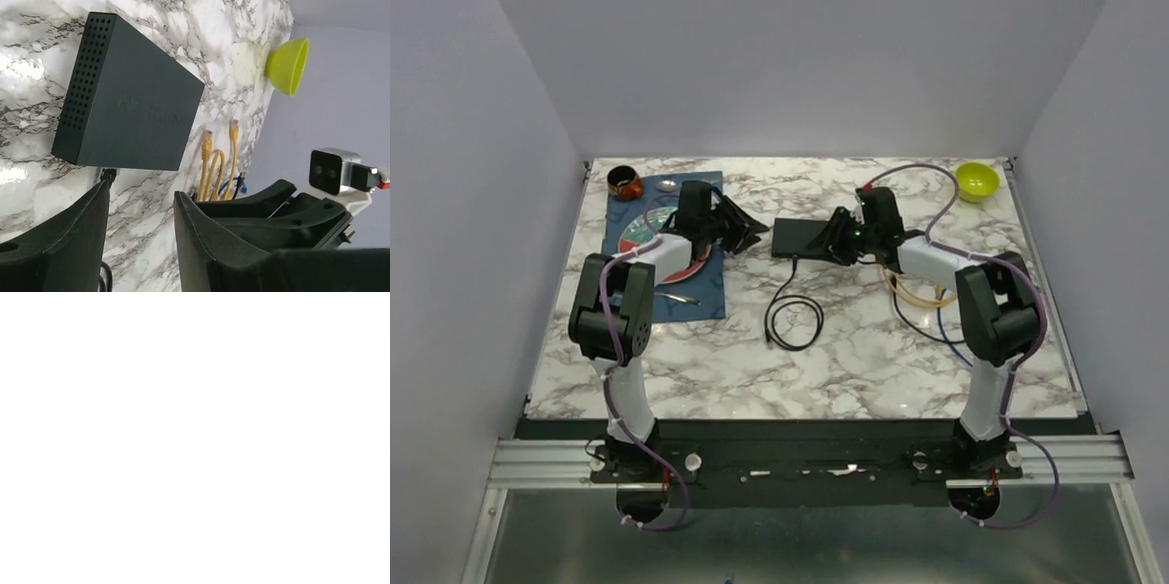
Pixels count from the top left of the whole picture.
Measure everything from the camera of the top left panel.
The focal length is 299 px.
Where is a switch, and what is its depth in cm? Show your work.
Location: (129, 106)
Edges: (114, 167), (149, 39)
Span in pixels = √((149 − 114)² + (167 − 39)²) = 133 px
Physical span ≈ 9.8 cm
Distance from the camera = focal length × physical span ÷ span in pixels = 299 × 9.8 ÷ 133 = 22.0 cm
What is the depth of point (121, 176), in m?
0.285
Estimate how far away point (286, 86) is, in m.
0.571
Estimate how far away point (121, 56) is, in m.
0.198
